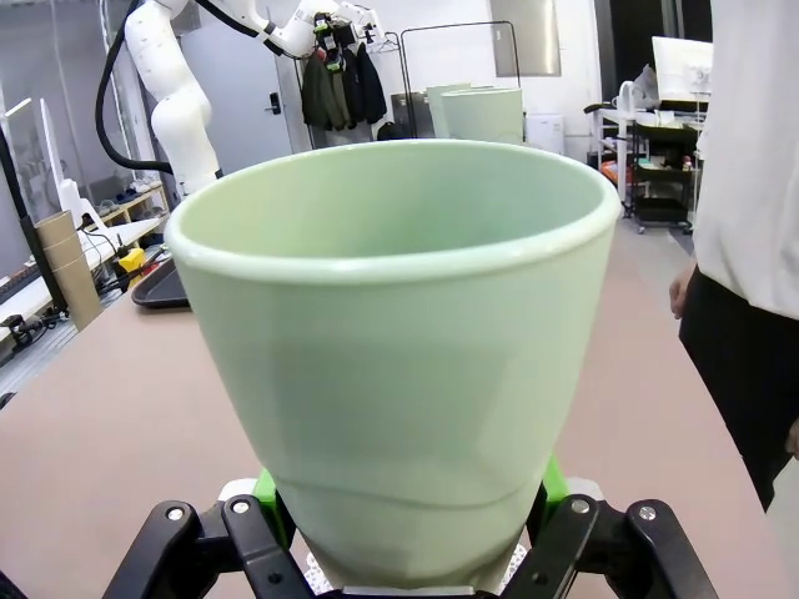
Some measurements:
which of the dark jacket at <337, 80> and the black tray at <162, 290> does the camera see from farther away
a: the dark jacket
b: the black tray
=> a
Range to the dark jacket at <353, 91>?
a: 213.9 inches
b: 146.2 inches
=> b
